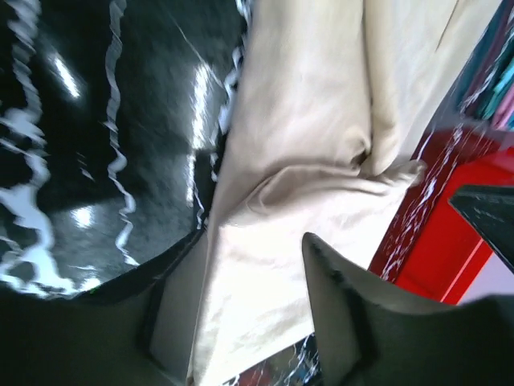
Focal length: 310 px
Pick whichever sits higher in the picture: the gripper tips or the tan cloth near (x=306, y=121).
The tan cloth near (x=306, y=121)

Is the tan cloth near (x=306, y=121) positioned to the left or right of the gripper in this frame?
Right

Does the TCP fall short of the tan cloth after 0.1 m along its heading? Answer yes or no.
No

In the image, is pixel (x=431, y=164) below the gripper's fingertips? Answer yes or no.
No

